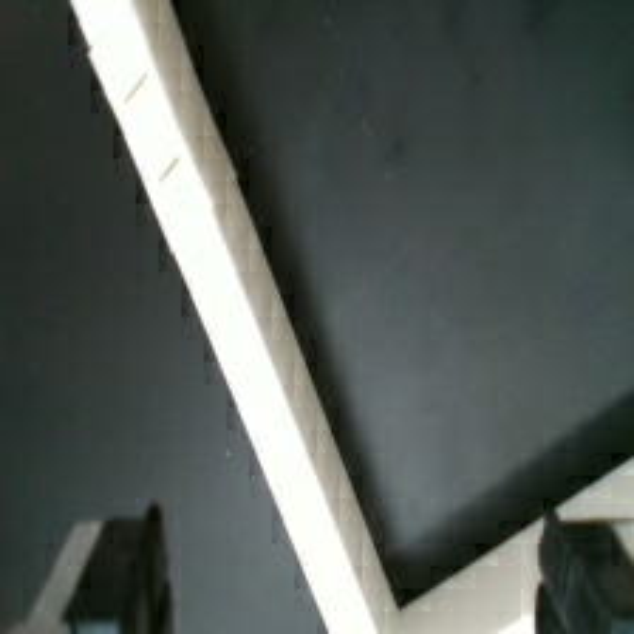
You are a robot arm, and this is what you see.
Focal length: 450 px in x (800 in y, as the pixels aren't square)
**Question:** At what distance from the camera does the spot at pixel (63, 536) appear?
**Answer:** The depth is 25.9 cm.

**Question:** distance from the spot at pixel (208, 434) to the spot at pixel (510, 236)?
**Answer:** Estimated: 15.5 cm.

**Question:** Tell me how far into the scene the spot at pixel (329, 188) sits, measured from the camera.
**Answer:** That's 19.6 cm.

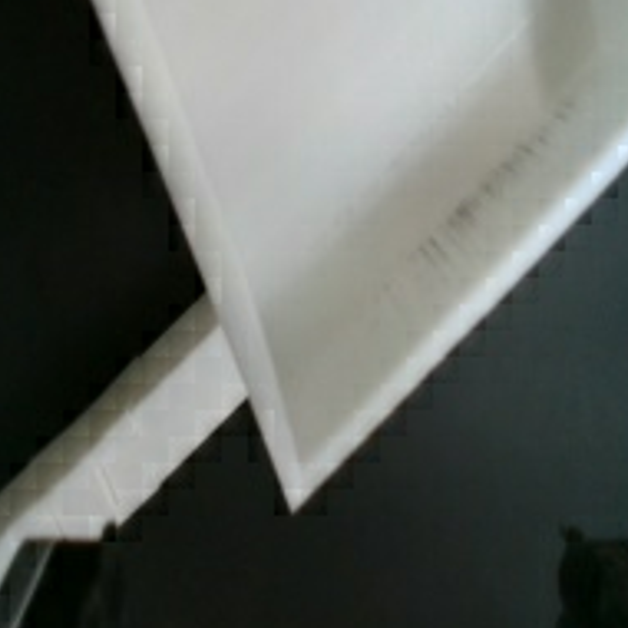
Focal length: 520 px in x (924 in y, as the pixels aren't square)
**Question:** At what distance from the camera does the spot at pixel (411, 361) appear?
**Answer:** The depth is 10.6 cm.

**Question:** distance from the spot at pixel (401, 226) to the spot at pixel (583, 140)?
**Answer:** Estimated: 4.0 cm.

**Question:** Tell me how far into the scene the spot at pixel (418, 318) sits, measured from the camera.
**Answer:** That's 11.2 cm.

